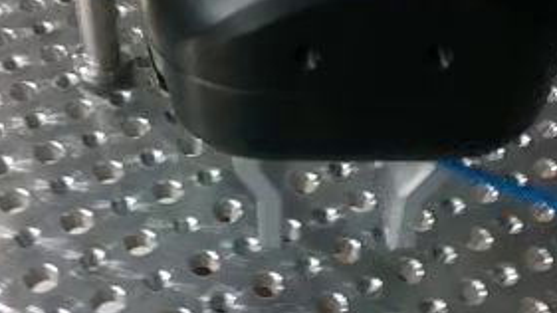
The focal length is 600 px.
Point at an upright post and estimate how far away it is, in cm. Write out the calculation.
Location: (96, 16)
Edge pixels: (79, 19), (116, 15)
Apparent size = √((116 − 79)² + (19 − 15)²) = 37 px
Real size ≈ 1.2 cm
Depth = focal length × real size / apparent size = 600 × 1.2 / 37 = 19.5 cm
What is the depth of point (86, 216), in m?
0.184
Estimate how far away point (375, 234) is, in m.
0.194
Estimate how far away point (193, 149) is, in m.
0.205
